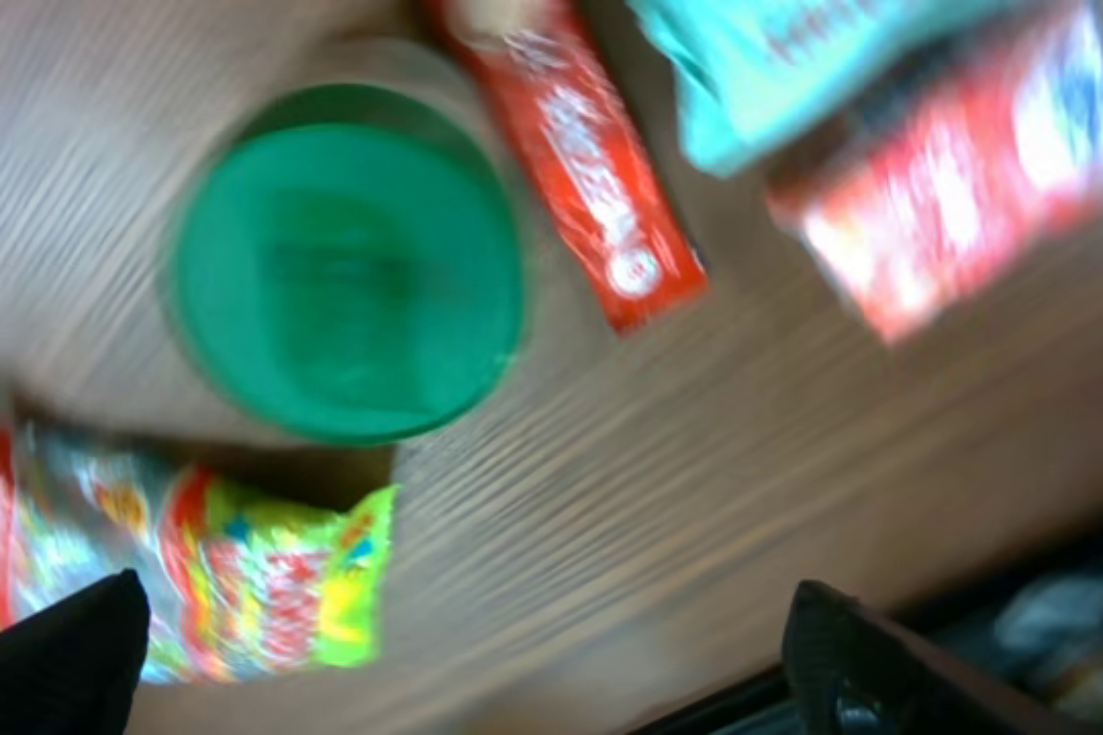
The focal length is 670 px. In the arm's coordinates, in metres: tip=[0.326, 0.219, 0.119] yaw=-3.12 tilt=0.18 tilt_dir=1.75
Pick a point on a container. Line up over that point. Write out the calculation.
Container: at (397, 211)
Spot straight below the gripper: (456, 248)
Error right in the picture ≈ -0.017 m
Error up in the picture ≈ 0.012 m
Picture right, in the arm's axes = (cos(yaw), sin(yaw)) = (cos(-3.12), sin(-3.12)) = (-1.000, -0.022)
Picture up, in the arm's axes = (-sin(yaw), cos(yaw)) = (0.022, -1.000)
Move = error right × picture right + error up × picture up = -0.017 × (-1.000, -0.022) + 0.012 × (0.022, -1.000) = (0.017, -0.012) m
New position = tip + move = (0.326, 0.219) + (0.017, -0.012) = (0.343, 0.207) m
Distance to move = √(0.017² + (-0.012)²) = 0.021 m
Lined up before the move (within 0.02 m)? 0.021 ≥ 0.02, so no
